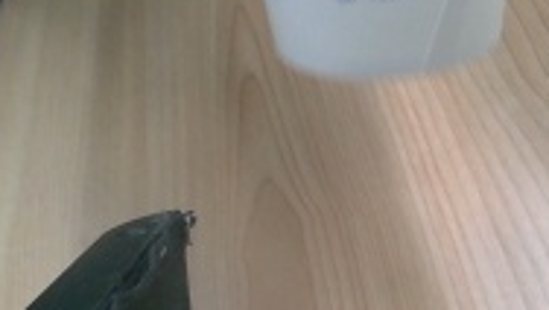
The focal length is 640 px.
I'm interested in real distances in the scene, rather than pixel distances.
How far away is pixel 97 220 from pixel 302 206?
79 mm

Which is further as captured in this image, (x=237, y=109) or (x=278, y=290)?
(x=237, y=109)

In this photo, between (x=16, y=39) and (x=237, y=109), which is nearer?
(x=237, y=109)

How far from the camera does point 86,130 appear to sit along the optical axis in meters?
0.280

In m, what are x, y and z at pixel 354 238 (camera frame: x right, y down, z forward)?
(0.028, 0.029, 0.215)

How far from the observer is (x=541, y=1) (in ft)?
0.873

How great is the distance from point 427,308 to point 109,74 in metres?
0.181

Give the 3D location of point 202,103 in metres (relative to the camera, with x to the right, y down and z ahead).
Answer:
(-0.029, -0.021, 0.274)

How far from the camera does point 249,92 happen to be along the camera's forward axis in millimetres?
272

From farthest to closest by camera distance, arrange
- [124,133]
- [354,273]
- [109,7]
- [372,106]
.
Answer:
[109,7]
[124,133]
[372,106]
[354,273]

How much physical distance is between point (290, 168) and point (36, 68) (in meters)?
0.143

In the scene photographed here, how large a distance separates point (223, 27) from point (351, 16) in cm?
18.6

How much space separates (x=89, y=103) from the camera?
0.290 meters

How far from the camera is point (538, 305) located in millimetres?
183

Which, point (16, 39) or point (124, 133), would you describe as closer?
point (124, 133)

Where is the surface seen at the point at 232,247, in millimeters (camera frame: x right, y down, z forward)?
(-14, 33, 225)

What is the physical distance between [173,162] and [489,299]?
0.434 ft

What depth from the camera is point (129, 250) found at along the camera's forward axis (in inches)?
3.49

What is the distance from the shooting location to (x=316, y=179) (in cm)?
23.4

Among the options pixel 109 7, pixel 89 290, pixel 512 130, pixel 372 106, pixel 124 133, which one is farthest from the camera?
pixel 109 7

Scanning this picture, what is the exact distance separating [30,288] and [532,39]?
216 millimetres

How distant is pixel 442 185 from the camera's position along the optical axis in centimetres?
22.0

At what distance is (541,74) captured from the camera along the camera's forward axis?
9.48 inches
